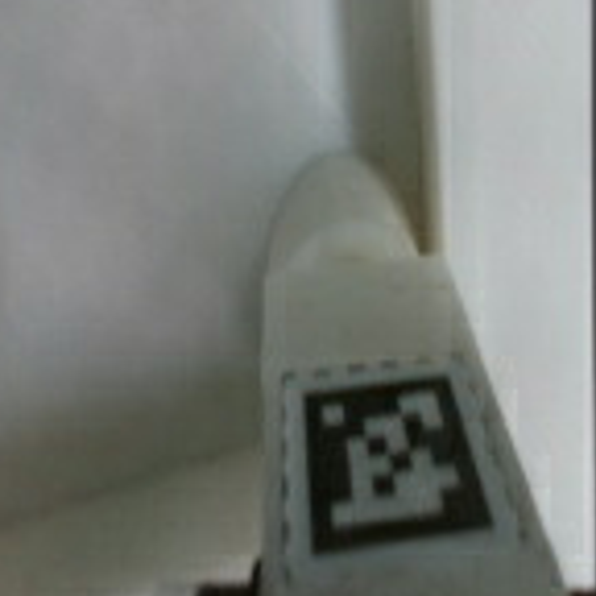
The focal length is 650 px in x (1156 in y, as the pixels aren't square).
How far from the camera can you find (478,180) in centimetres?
11.3

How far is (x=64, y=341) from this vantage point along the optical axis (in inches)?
5.87

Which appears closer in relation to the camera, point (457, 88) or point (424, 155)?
point (457, 88)

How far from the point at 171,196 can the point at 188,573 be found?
0.145 feet

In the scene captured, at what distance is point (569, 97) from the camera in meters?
0.109

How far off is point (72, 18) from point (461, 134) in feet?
0.255

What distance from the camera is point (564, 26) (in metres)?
0.106

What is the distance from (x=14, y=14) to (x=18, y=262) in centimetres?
3.0

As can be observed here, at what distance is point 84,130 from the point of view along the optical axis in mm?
139

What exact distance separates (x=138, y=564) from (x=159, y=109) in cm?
5.3

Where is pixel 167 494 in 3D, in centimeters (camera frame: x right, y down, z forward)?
(-2.9, 2.4, 14.9)

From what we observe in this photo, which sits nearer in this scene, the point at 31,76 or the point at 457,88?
the point at 457,88

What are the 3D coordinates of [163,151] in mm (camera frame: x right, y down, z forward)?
(-28, -17, 140)

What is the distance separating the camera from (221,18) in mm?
134

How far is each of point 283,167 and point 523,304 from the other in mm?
53

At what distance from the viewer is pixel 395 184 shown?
140 millimetres

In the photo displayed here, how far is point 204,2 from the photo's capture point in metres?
0.133

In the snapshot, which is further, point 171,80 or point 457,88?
point 171,80

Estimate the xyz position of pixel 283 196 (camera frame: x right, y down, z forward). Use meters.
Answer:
(-0.003, -0.012, 0.141)

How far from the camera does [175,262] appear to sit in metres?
0.145

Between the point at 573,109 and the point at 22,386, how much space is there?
0.120 metres
